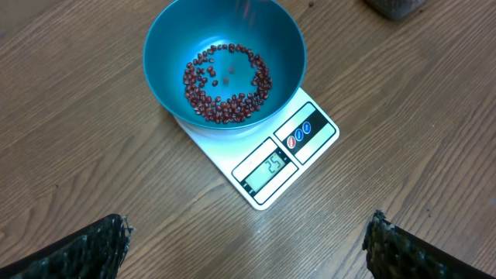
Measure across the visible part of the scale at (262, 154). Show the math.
Physical span ≈ 14.9 cm
Edges: (217, 166), (302, 91)
Span in pixels = sqrt((302 - 217)^2 + (166 - 91)^2) = 113 px
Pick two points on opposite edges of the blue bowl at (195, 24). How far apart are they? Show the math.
Physical span ≈ 16.3 cm
Edges: (143, 64), (305, 64)
Span in pixels = 305 - 143 = 162 px
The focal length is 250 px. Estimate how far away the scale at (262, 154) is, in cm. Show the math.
Distance = focal length * physical span / span in pixels = 250 * 14.9 / 113 = 33.0 cm
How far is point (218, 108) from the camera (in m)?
0.300
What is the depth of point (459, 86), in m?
0.375
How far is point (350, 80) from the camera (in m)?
0.369
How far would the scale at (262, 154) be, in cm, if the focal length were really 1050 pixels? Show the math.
Distance = focal length * physical span / span in pixels = 1050 * 14.9 / 113 = 138.5 cm
